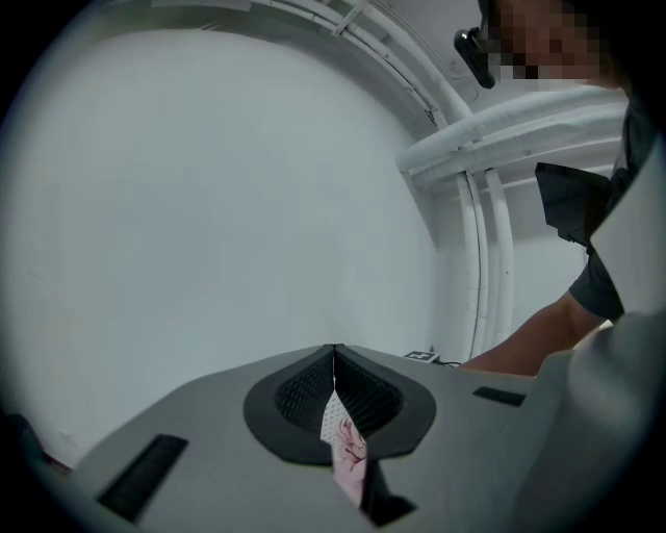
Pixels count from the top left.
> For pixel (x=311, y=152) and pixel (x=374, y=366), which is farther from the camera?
pixel (x=311, y=152)
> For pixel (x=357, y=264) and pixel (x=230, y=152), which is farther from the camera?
pixel (x=357, y=264)
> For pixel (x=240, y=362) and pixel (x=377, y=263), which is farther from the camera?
pixel (x=377, y=263)
